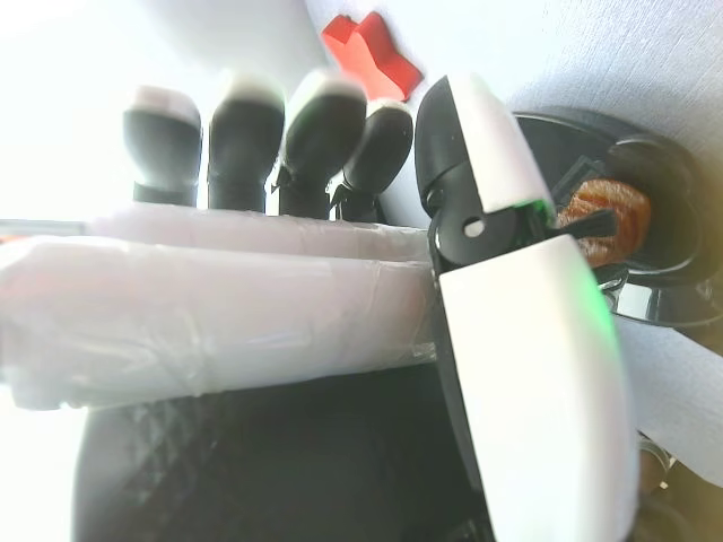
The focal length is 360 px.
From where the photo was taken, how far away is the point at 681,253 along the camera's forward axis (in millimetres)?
147

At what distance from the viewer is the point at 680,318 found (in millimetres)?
170

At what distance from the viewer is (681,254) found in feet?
0.48

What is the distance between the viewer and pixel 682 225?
13.8cm

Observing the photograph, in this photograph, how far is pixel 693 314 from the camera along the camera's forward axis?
16.3cm
